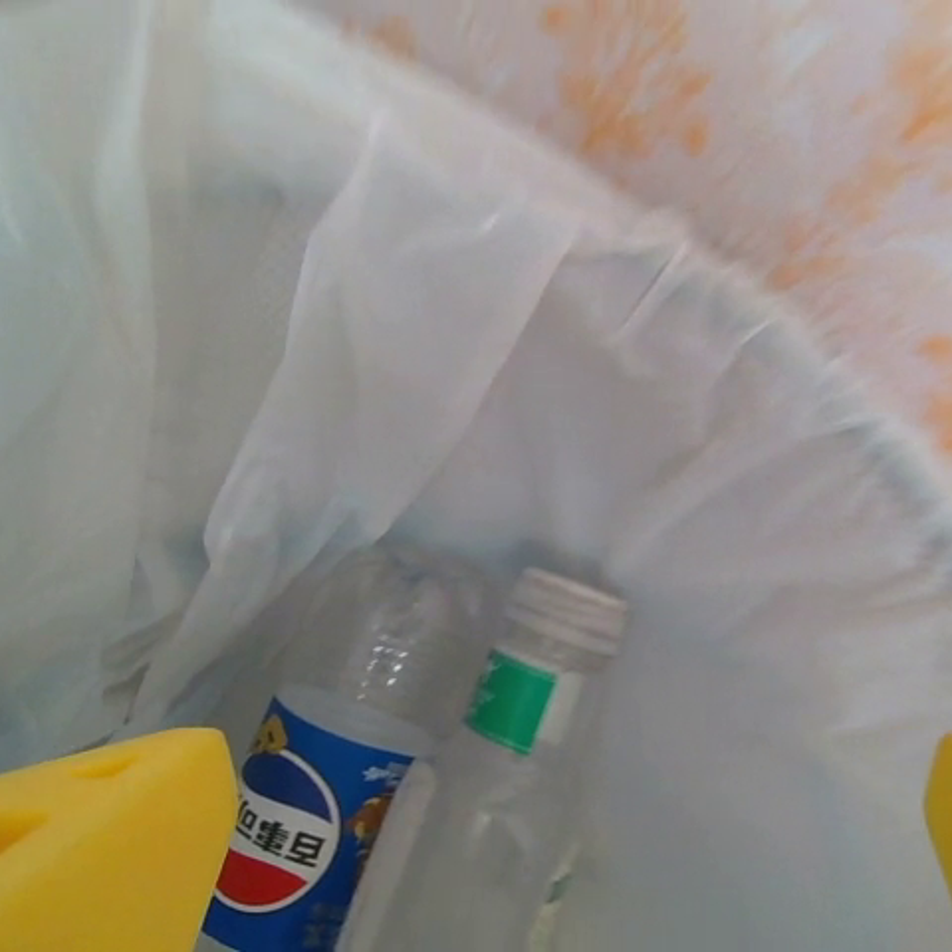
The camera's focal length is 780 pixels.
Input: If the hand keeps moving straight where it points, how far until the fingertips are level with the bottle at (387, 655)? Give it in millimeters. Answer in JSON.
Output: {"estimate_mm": 151}
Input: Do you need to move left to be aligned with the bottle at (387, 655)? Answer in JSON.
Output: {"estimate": true}
